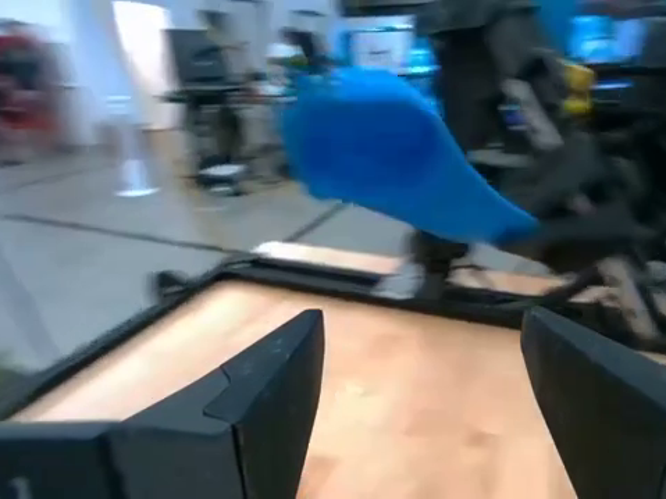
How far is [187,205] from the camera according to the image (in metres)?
4.07

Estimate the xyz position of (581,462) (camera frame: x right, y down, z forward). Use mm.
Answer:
(44, 38, 75)

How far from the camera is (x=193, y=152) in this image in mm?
4416

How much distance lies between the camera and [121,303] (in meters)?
2.47

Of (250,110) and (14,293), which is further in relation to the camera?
(250,110)

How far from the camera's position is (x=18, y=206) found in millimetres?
4057

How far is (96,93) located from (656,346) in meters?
5.05

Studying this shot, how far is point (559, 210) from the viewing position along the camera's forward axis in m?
0.24

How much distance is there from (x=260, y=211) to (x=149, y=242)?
2.985ft

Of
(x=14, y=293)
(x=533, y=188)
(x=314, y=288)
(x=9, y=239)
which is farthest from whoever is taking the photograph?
(x=9, y=239)

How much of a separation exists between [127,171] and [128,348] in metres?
4.17

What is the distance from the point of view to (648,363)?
6.8 centimetres

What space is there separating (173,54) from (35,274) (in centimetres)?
225.0

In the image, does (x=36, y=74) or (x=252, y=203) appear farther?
(x=36, y=74)

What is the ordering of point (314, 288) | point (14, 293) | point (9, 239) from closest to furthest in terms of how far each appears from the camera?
point (314, 288) → point (14, 293) → point (9, 239)

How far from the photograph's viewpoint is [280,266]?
2.616 feet

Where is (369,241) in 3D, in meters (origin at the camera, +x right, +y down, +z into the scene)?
(0.261, -0.058, 3.158)

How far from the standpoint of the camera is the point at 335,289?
0.71m

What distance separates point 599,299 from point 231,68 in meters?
4.34

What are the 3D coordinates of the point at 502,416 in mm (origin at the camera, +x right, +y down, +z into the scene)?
(180, 177, 458)

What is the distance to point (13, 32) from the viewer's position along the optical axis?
428.6 cm

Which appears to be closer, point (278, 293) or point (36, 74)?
point (278, 293)

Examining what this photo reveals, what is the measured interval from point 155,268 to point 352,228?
1377 mm
